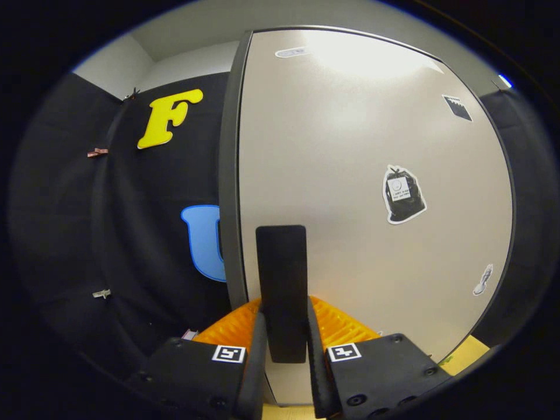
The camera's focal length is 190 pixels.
Query: For the log: distance between the spot at pixel (280, 120) and the black bag-shaped sticker at (403, 194)? Use a full sentence.
Result: distance from the spot at pixel (280, 120) to the black bag-shaped sticker at (403, 194) is roughly 14.2cm
Query: How far is the spot at pixel (426, 206) away from the spot at pixel (285, 290)? Use a full sentence.
Result: The vector from the spot at pixel (426, 206) to the spot at pixel (285, 290) has a length of 16.4cm.
Query: How far is the black bag-shaped sticker at (403, 194) from where the picture was taken? Use a full sentence.
Result: The camera depth at the black bag-shaped sticker at (403, 194) is 15.4cm.
Query: Camera-wise, the spot at pixel (297, 112) or the spot at pixel (217, 104), which is closer? Use a full sentence.
Result: Looking at the spot at pixel (297, 112) and the spot at pixel (217, 104), the camera sits closer to the spot at pixel (297, 112).
Query: For my depth test, please say which of the spot at pixel (285, 290) and the spot at pixel (280, 120) is the farther object. Use a full sentence.
Result: Ranking the spot at pixel (285, 290) and the spot at pixel (280, 120) by depth, the farther comes out as the spot at pixel (280, 120).
Query: Distance between the spot at pixel (312, 127) and the spot at pixel (297, 112) please
Use a full sentence.
Result: Going straight from the spot at pixel (312, 127) to the spot at pixel (297, 112) covers 2.4cm.
Query: Please give distance of the spot at pixel (249, 217) from the spot at pixel (217, 104). Use a full sentence.
Result: The spot at pixel (217, 104) lies at a distance from the spot at pixel (249, 217) of about 75.1cm.
Query: Distance from camera to the spot at pixel (312, 127): does it exceed 8cm?
Result: Yes.
